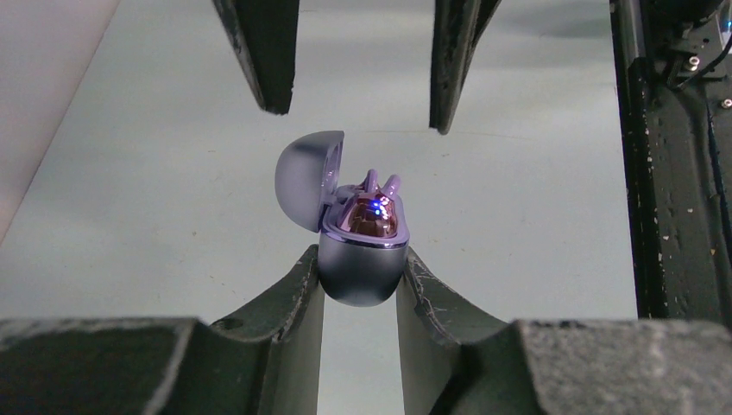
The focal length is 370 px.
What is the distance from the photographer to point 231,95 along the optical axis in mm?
481

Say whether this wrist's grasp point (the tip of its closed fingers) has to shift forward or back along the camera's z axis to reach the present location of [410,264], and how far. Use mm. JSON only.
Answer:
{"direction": "back", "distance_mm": 33}

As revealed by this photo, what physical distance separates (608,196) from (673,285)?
0.10 m

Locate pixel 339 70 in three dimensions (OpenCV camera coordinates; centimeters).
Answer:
(-3.7, -17.5, 47.3)

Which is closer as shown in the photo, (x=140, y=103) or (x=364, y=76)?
(x=364, y=76)

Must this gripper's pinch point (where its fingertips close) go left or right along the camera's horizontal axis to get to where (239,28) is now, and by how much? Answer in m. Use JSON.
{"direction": "left", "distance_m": 0.034}

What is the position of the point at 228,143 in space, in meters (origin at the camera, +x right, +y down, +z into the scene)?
(-0.173, -0.079, 0.455)

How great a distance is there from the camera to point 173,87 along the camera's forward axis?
0.50 m

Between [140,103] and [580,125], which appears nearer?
[580,125]

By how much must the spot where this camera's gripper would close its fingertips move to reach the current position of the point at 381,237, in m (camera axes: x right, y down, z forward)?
(0.005, -0.011, -0.042)

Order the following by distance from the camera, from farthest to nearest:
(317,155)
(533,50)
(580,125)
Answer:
1. (533,50)
2. (580,125)
3. (317,155)

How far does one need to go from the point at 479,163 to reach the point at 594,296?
170 millimetres

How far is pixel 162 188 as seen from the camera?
0.44m

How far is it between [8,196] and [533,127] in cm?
63.2

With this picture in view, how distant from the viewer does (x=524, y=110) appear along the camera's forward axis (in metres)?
0.42

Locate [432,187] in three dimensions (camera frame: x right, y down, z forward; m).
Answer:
(0.069, -0.022, 0.401)

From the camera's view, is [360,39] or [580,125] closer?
[580,125]

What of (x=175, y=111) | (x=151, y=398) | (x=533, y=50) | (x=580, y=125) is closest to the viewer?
(x=151, y=398)

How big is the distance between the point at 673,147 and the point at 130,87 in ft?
2.18

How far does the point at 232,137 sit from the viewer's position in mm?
458

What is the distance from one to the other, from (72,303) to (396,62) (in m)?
0.47

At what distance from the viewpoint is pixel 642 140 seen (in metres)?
0.39

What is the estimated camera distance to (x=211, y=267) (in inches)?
15.78

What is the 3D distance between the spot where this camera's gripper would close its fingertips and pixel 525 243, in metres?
0.27

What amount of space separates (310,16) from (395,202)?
1.595 feet

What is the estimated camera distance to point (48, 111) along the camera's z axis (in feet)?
1.61

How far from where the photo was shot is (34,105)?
0.47 m
